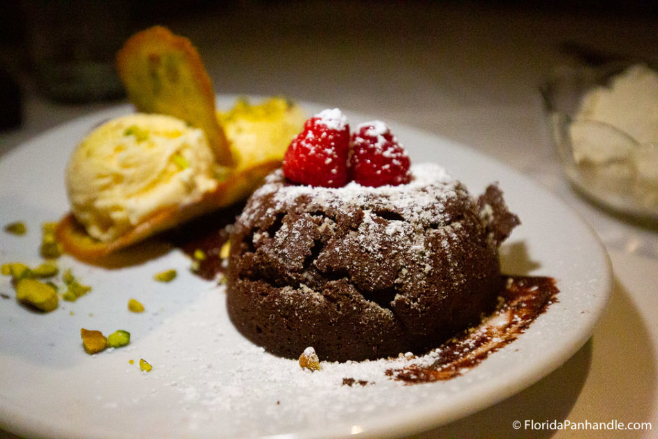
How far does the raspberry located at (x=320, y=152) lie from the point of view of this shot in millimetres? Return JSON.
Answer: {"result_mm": 249}
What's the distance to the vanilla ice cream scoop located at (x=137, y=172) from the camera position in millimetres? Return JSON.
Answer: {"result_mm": 297}
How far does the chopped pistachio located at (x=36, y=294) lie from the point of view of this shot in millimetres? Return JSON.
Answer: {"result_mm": 261}
